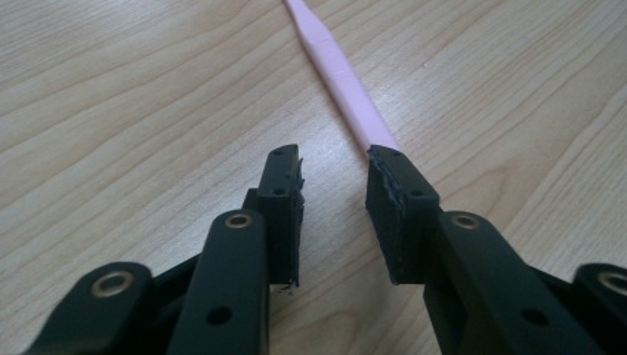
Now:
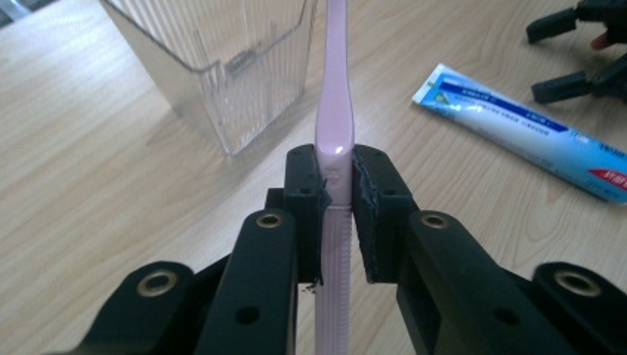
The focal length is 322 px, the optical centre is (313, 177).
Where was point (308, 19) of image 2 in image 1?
out of view
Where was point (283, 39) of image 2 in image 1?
out of view
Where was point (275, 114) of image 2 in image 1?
out of view
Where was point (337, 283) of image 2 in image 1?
moved
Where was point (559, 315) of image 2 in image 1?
on the gripper
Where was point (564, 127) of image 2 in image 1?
out of view
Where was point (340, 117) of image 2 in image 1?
moved
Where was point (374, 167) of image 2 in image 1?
on the gripper
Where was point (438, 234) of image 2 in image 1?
on the gripper
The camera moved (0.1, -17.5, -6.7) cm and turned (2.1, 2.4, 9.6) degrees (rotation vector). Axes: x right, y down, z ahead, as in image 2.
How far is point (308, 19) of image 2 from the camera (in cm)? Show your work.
Same point in image 1: out of view, so can't triangulate
Depth ~ 22.5 cm
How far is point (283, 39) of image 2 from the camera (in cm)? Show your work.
Same point in image 1: out of view, so can't triangulate
Depth ~ 21.4 cm
